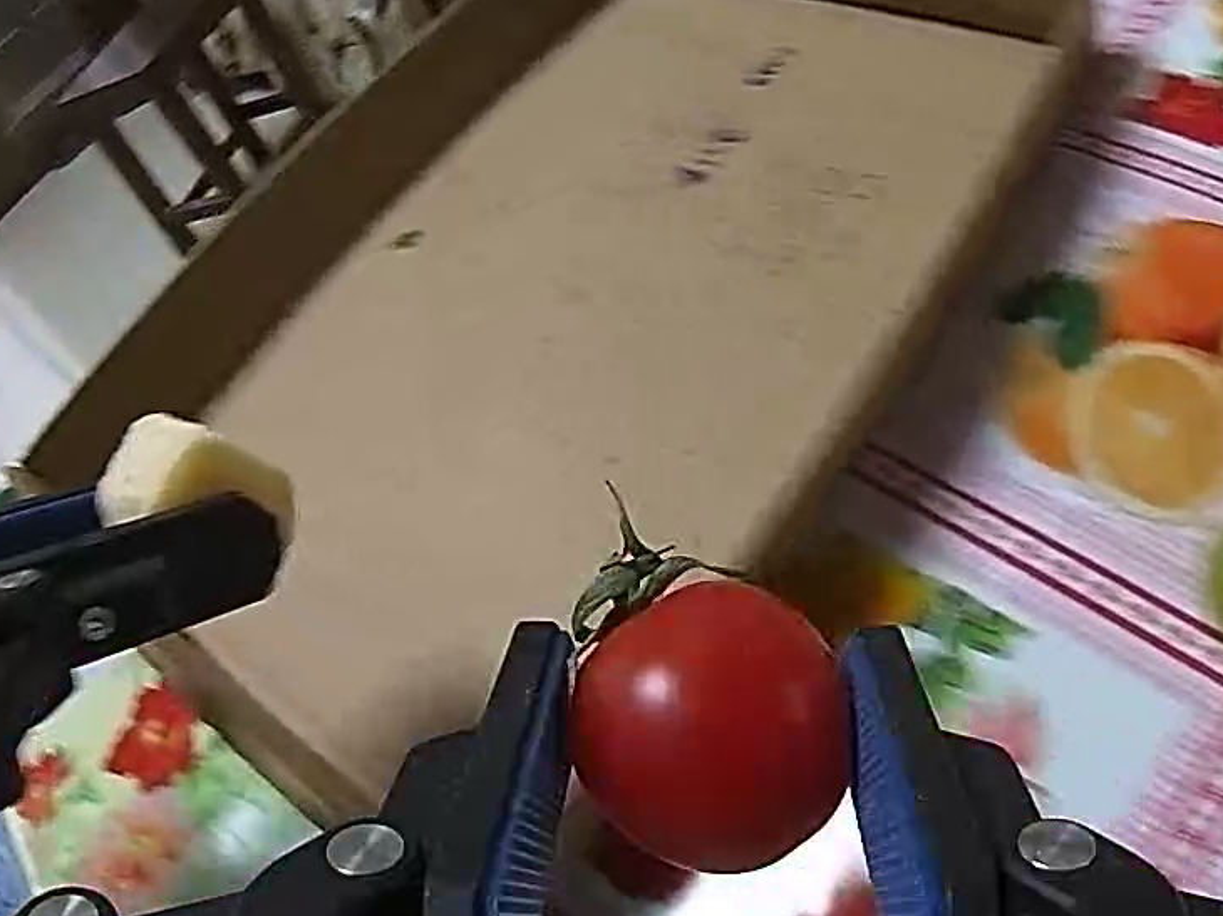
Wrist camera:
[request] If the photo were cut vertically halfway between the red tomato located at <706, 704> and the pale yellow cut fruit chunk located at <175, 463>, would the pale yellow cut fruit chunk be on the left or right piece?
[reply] Left.
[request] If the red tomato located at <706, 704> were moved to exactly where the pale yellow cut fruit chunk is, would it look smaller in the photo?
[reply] Yes.
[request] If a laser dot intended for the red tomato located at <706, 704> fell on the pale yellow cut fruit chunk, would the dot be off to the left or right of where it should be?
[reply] Left.
